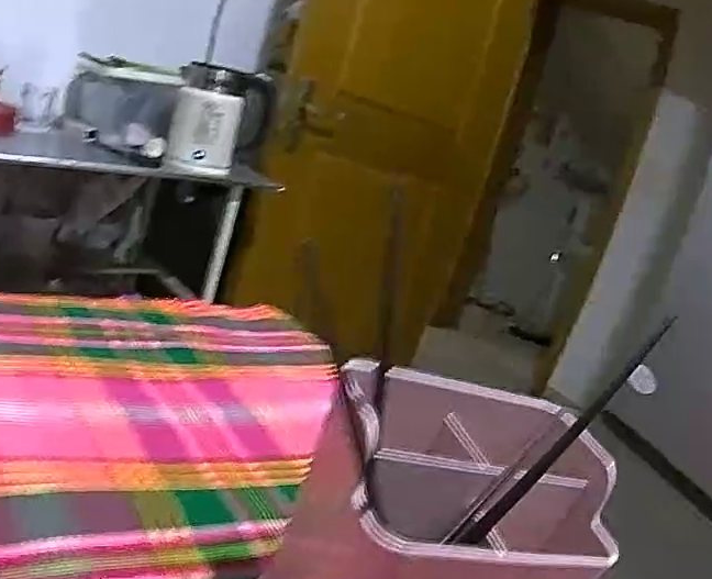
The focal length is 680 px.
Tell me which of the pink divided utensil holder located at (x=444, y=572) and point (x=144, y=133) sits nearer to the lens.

the pink divided utensil holder located at (x=444, y=572)

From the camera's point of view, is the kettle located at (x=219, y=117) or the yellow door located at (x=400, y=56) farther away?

the yellow door

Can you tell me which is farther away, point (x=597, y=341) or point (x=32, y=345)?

point (x=597, y=341)

